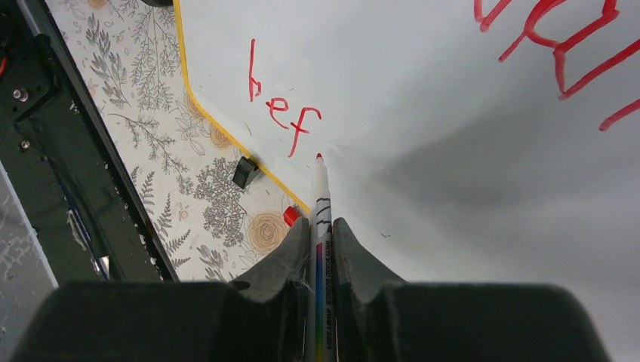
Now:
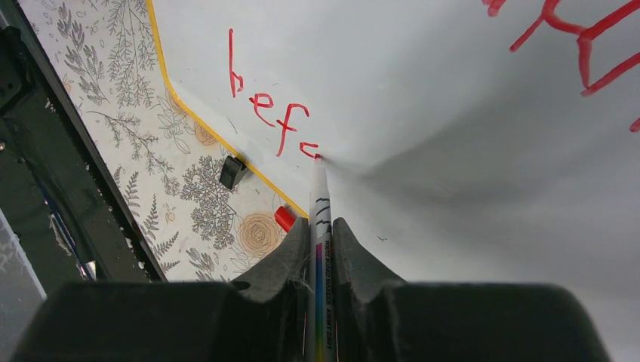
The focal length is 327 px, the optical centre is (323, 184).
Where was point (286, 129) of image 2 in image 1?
[299, 131]
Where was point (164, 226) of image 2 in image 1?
[177, 224]
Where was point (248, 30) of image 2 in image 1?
[269, 40]
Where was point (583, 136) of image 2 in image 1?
[561, 134]
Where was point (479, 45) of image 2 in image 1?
[473, 56]
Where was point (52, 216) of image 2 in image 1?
[70, 211]
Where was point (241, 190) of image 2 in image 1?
[252, 190]
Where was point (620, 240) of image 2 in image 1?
[597, 228]
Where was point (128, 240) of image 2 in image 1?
[142, 236]
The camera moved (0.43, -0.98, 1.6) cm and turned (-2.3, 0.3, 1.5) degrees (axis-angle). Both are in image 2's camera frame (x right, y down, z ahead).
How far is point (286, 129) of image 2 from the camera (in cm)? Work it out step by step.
Match in image 1: (299, 131)
Lens distortion: small
Without the rotation = (299, 131) rotated by (2.3, -0.3, -1.5) degrees = (296, 118)
Parallax in y = 118 - 129 = -11 px
Pixels from centre = 118 - 184 = -66 px
Depth = (focal length × move down - pixels from centre × move ahead) / parallax = (327 × (-0.98) - (-66) × 1.6) / (-11) = (-320.46 - (-105.6)) / (-11) = -214.86 / (-11) = 19.5 cm
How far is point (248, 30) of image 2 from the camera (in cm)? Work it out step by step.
Match in image 1: (269, 40)
Lens distortion: small
Without the rotation = (269, 40) rotated by (2.3, -0.3, -1.5) degrees = (262, 25)
Parallax in x = 262 - 248 = 14 px
Pixels from centre = 262 - 323 = -61 px
Depth = (focal length × move right - pixels from centre × move ahead) / parallax = (327 × 0.43 - (-61) × 1.6) / 14 = (140.61 - (-97.6)) / 14 = 238.21 / 14 = 17.0 cm
